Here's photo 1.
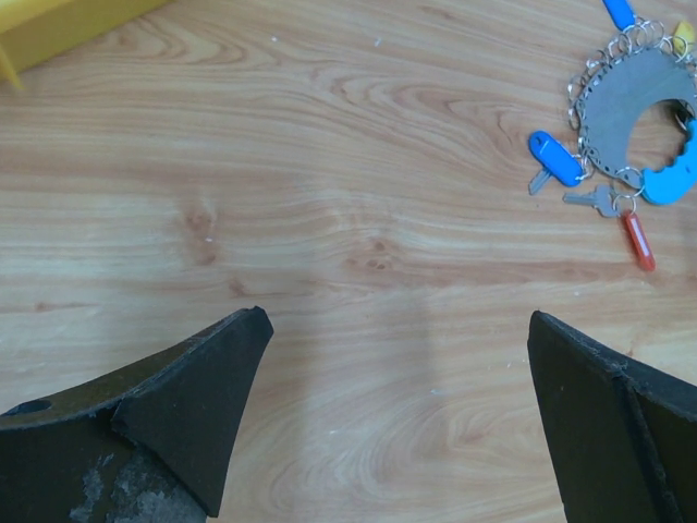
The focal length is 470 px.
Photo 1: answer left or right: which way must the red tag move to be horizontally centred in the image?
left

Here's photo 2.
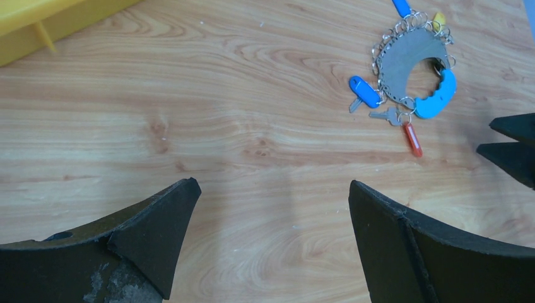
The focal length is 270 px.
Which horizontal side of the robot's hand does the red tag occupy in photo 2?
right

